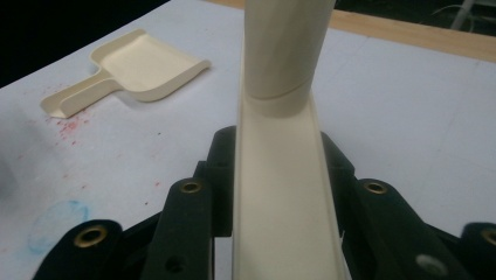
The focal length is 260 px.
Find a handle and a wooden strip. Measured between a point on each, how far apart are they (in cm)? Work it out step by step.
Handle: pixel (64, 103), depth ~ 29.3 cm
Wooden strip: pixel (463, 43), depth ~ 33.0 cm
Offset in the image plane ~ 50.1 cm
Depth offset = 33.0 - 29.3 = 3.7 cm
Total distance = sqrt(offset in the image plane**2 + depth offset**2) = sqrt(50.1**2 + 3.7**2) = 50.2 cm
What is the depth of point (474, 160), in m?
0.200
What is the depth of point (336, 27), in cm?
39.6
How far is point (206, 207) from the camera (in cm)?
6.5
